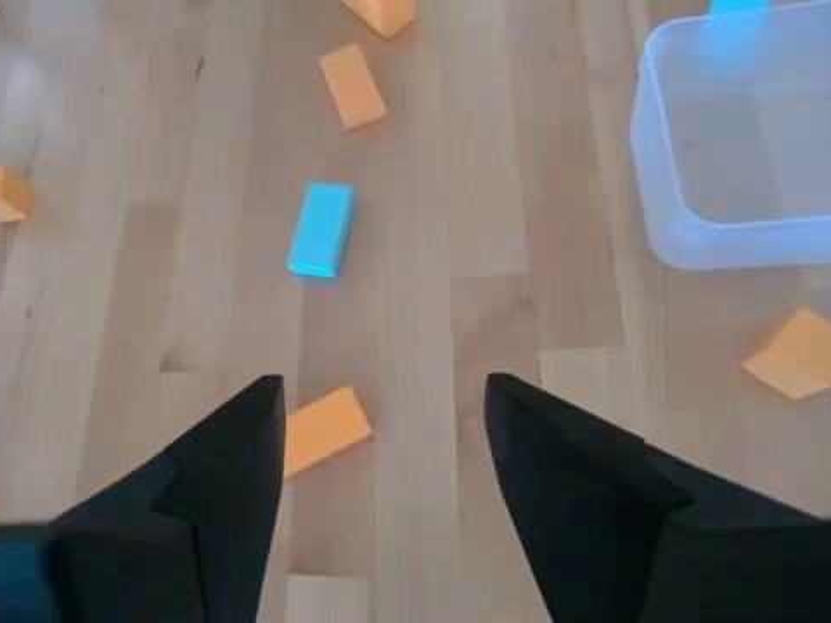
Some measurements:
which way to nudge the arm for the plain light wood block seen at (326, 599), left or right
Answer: Left.
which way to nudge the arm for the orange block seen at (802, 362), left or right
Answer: Right.
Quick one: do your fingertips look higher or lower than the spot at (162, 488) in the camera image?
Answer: The fingertips are higher in the camera image.
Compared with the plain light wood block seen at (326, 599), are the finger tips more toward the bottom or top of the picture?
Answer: The finger tips are nearer the top of the picture than the plain light wood block seen at (326, 599).
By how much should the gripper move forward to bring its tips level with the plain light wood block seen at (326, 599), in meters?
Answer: 0.133 m along the approach axis.
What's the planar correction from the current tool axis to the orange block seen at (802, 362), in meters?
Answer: Shift 0.213 m to the right and 0.062 m down.
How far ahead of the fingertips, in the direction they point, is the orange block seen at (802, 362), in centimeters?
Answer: About 14.9 cm.
